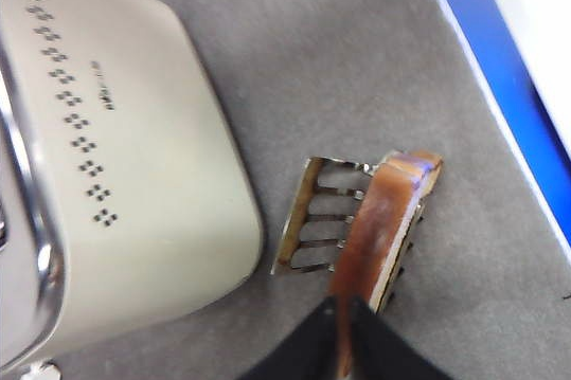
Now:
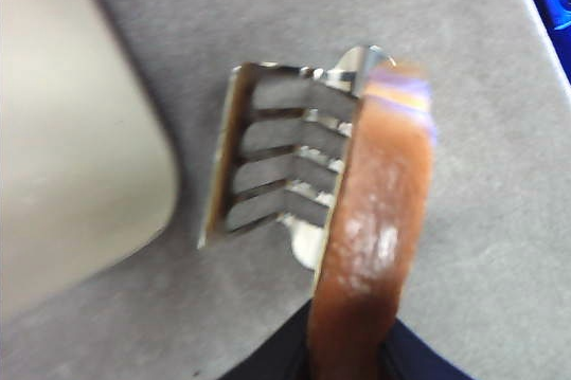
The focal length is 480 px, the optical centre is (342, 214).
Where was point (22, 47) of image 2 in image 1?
[184, 150]
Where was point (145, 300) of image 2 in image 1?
[229, 335]
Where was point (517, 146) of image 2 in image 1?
[497, 228]
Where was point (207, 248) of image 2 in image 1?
[277, 296]
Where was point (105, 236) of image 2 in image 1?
[212, 269]
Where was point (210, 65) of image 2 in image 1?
[293, 167]
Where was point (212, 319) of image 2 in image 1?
hidden
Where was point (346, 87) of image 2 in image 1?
hidden
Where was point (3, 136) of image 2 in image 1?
[168, 197]
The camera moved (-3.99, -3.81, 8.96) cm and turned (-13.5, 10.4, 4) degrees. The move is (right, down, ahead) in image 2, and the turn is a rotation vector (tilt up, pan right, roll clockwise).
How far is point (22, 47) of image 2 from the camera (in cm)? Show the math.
Same point in image 1: (184, 150)
Lens distortion: small
Corrected for the turn = (184, 150) rotated by (13.5, -10.4, -4) degrees = (57, 34)
Shift in x = 57 - 22 = 35 px
Pixels from centre = 57 - 342 = -285 px
Depth = (focal length * move right - pixels from centre * move ahead) / shift = (480 * (-3.99) - (-285) * 8.96) / 35 = (-1915.2 - (-2553.6)) / 35 = 638.4 / 35 = 18.2 cm
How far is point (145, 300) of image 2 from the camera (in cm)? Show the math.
Same point in image 1: (229, 335)
Lens distortion: small
Corrected for the turn = (229, 335) rotated by (13.5, -10.4, -4) degrees = (142, 234)
Shift in y = 234 - 300 = -66 px
Pixels from centre = 234 - 214 = 20 px
Depth = (focal length * move down - pixels from centre * move ahead) / shift = (480 * (-3.81) - 20 * 8.96) / (-66) = (-1828.8 - 179.2) / (-66) = -2008 / (-66) = 30.4 cm
